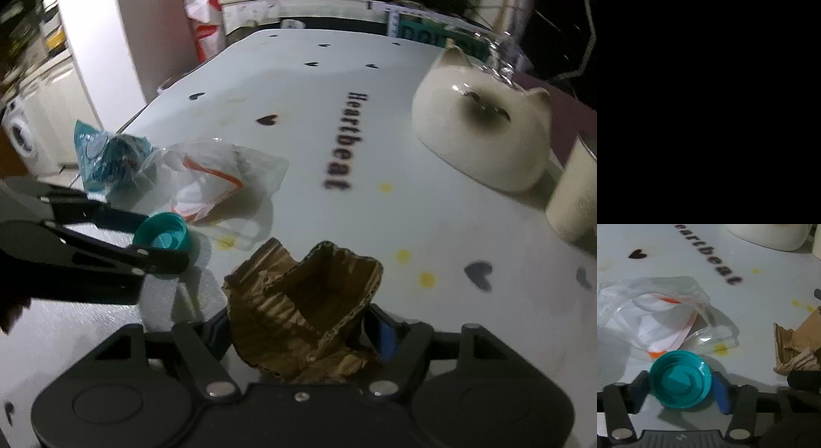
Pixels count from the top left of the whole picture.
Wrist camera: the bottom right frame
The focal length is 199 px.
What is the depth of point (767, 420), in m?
0.146
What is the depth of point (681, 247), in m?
0.293
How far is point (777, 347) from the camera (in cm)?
16.0
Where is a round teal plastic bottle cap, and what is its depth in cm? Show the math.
Pixel: (680, 379)
Edges: (678, 409), (682, 350)
Span in the image = √((682 - 678)² + (409 - 350)²) = 59 px
Real span ≈ 4.6 cm
Depth = focal length · real span / span in the image = 199 · 4.6 / 59 = 15.5 cm
